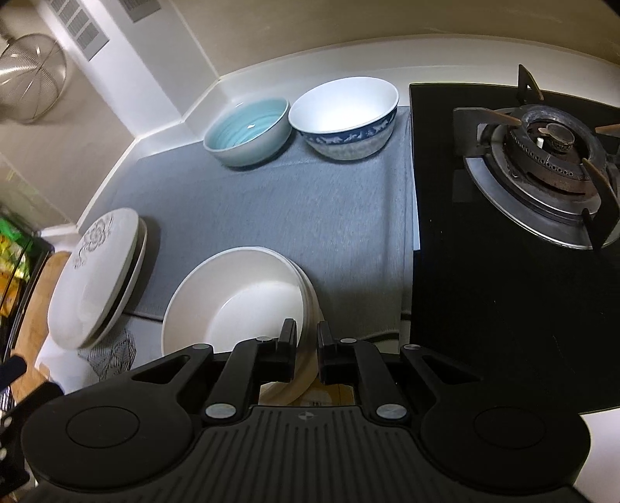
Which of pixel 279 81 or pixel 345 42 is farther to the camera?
pixel 279 81

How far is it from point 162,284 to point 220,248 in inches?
3.32

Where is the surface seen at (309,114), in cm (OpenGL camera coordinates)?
(0.4, 16.1, -30.0)

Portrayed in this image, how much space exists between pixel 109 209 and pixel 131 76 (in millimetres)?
244

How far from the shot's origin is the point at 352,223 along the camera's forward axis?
0.253m

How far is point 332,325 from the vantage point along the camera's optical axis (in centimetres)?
20.9

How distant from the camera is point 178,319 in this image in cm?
18.7

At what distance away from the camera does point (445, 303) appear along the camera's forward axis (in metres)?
0.189

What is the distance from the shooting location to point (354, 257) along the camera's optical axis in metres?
0.234

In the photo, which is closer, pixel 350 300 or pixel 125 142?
pixel 350 300

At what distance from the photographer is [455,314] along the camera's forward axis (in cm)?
18.2

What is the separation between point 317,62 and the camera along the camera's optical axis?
427 millimetres

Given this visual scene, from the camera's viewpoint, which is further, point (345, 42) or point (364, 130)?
point (345, 42)

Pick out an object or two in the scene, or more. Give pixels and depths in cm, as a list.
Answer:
- blue-banded white bowl [344, 114]: 30.9 cm
- grey mat [321, 209]: 27.7 cm
- turquoise bowl [248, 130]: 37.5 cm

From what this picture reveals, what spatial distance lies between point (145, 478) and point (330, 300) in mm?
196

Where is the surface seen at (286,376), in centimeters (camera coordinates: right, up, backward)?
(-0.6, -4.1, -9.2)

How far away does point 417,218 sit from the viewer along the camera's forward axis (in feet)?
0.765

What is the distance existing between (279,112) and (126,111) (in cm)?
33.9
